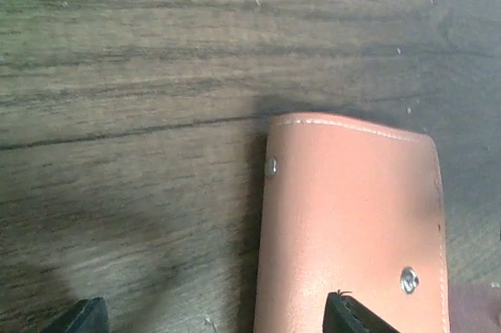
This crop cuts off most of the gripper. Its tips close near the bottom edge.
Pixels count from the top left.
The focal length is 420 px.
(1) Is the small metal snap stud at column 407, row 279 leftwards compared to the claw?
1) Yes 2) No
Solution: 2
(2) What forward advance puts the fingertips level with the small metal snap stud at column 407, row 279?
1) 8.2cm 2) 4.0cm
Solution: 2
